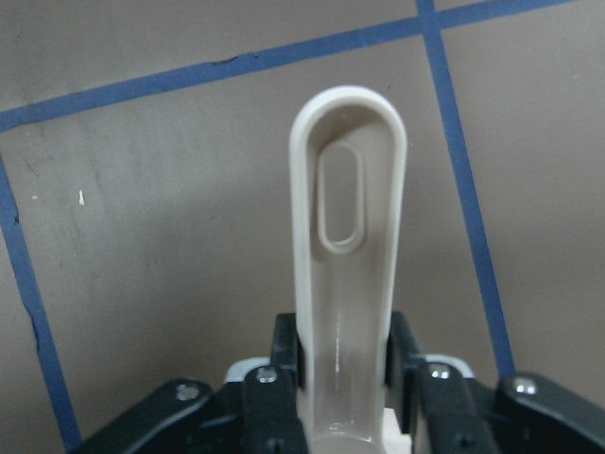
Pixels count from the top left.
* **camera distance pixel (x=515, y=149) minus pixel (x=354, y=316):** 9 centimeters
* **how much farther pixel (x=96, y=46) is than pixel (x=374, y=425):** 7 centimeters
* **real distance pixel (x=97, y=250) to pixel (x=97, y=423):** 9 centimeters
